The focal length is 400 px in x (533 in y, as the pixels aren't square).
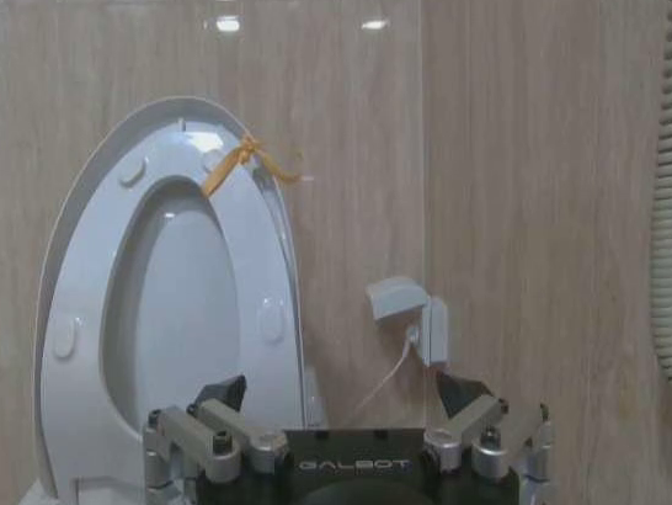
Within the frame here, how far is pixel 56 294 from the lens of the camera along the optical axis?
0.554 m

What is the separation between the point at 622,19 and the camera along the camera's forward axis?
0.373 meters

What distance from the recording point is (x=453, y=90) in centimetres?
75.5

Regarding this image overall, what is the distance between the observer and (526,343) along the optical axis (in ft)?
1.746

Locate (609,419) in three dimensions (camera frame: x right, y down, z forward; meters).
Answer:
(0.265, 0.121, 0.390)

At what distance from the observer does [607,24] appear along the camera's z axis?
38.9 centimetres

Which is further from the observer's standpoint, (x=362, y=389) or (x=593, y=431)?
(x=362, y=389)

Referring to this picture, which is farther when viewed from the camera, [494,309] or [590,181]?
[494,309]

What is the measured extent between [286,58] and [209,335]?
501 millimetres

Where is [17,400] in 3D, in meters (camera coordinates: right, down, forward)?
(-0.727, 0.254, 0.885)

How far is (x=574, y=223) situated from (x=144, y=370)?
600 millimetres

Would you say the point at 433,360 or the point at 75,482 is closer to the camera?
the point at 75,482

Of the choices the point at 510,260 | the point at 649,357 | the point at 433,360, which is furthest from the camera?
the point at 433,360

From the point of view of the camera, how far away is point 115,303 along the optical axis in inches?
22.67

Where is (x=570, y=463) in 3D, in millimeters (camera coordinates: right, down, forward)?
(262, 177, 448)

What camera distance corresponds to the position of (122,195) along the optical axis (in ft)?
1.929

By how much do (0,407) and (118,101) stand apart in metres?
0.588

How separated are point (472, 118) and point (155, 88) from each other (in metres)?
0.650

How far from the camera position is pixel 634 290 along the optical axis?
360mm

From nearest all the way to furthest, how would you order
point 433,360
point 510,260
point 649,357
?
1. point 649,357
2. point 510,260
3. point 433,360

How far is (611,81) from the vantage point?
15.17 inches

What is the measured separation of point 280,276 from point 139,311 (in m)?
0.226

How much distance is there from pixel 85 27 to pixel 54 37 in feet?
0.216
